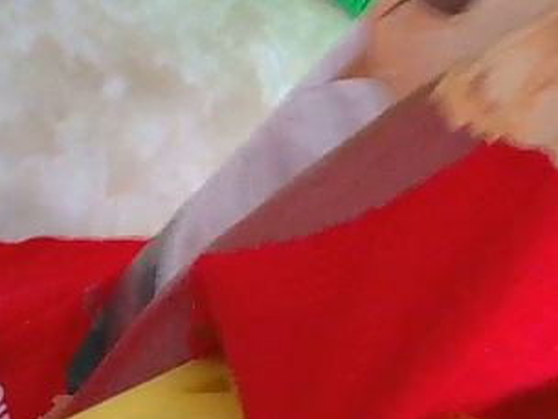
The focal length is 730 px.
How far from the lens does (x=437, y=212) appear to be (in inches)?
2.84

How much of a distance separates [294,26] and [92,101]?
156mm

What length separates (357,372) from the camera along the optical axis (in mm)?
67

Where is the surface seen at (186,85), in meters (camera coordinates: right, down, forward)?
(-0.052, -0.069, 0.397)

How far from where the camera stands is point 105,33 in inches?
14.93

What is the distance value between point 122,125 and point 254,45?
0.362ft

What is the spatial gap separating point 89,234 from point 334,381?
0.288 m

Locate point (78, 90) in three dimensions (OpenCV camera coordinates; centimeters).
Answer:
(-10.2, -6.0, 36.0)

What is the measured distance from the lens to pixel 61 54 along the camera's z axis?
0.362 m

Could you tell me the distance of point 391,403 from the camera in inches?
2.54

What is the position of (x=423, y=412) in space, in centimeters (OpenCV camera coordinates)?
(1.2, 1.7, 6.5)

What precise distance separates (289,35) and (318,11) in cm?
3.7

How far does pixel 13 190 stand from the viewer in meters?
0.327

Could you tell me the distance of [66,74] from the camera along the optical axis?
0.359m

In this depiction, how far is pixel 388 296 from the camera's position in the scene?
0.070 metres

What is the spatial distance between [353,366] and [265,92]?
37.0 centimetres

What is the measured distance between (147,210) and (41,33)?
0.105 meters

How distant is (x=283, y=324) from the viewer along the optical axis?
73 mm
